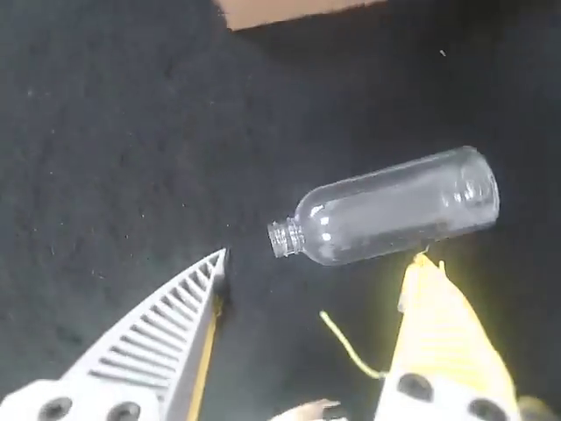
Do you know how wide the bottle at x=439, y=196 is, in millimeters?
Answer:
roughly 44 mm
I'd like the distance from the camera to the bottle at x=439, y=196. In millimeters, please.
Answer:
roughly 201 mm
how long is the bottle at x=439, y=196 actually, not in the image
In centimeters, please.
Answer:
roughly 11.6 cm
